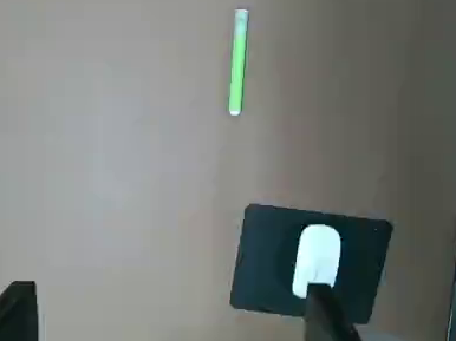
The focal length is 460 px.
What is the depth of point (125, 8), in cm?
57.8
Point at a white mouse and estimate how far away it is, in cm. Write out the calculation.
Location: (317, 267)
Edges: (297, 259), (338, 265)
Size in the image = √((338 - 297)² + (265 - 259)²) = 41 px
Physical size ≈ 5.8 cm
Distance = focal length × physical size / size in the image = 460 × 5.8 / 41 = 65.1 cm
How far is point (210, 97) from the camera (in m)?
0.600
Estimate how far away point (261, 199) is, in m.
0.629
